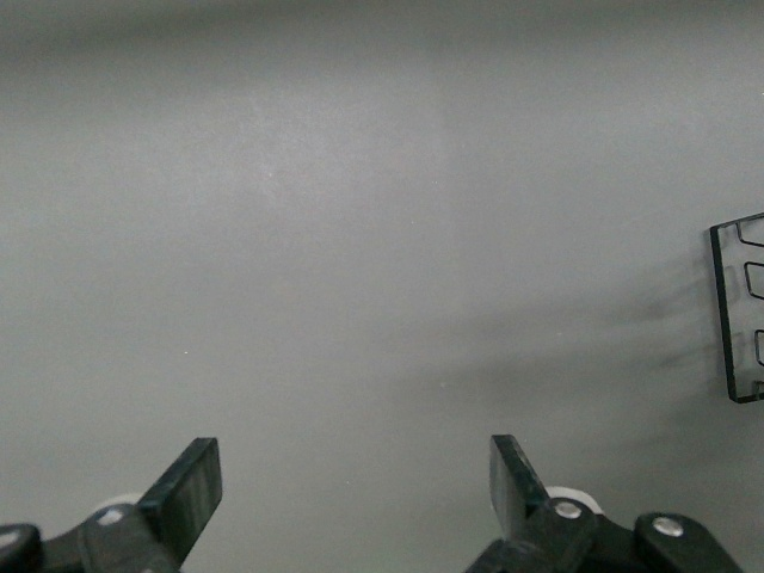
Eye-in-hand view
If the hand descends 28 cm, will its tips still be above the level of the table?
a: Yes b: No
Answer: a: Yes
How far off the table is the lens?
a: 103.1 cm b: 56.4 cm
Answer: b: 56.4 cm
